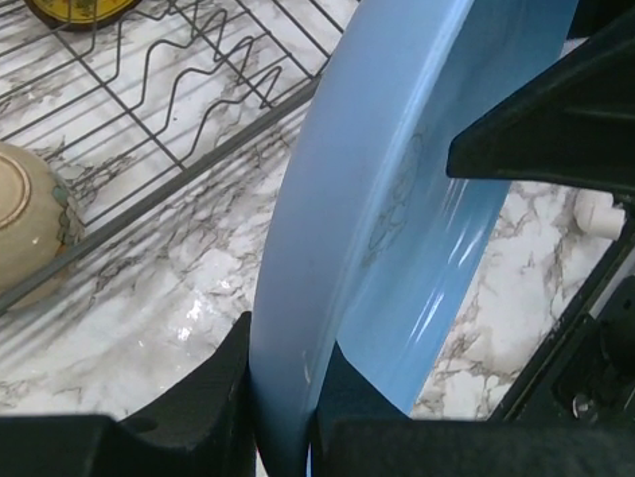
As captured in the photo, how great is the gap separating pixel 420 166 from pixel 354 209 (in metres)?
0.12

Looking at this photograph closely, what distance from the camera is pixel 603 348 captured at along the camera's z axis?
1.775 ft

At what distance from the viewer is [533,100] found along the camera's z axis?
14.6 centimetres

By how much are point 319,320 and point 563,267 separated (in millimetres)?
566

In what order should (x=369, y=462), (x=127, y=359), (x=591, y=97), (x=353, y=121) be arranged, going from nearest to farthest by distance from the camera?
1. (x=369, y=462)
2. (x=353, y=121)
3. (x=591, y=97)
4. (x=127, y=359)

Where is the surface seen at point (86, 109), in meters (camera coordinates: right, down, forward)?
(-0.195, -0.108, 0.443)

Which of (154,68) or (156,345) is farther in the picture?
(154,68)

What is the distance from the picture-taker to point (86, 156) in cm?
42.7

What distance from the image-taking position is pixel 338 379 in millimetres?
96

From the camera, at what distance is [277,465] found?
93 millimetres

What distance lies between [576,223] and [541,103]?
52.3 cm

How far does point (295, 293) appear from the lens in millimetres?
83

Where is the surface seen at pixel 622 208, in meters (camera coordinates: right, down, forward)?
(0.334, -0.033, 0.581)

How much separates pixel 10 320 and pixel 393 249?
29.8cm

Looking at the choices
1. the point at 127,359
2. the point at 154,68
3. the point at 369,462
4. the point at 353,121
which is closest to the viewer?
the point at 369,462

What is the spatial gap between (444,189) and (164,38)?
0.39 meters

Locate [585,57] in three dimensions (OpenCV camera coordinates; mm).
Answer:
(70, -47, 139)

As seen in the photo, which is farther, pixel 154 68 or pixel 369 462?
pixel 154 68

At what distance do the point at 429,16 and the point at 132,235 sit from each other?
38.0cm

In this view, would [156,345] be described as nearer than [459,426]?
No

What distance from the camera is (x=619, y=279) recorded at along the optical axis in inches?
23.70

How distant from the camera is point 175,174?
1.476ft

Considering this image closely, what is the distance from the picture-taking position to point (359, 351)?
7.66 inches
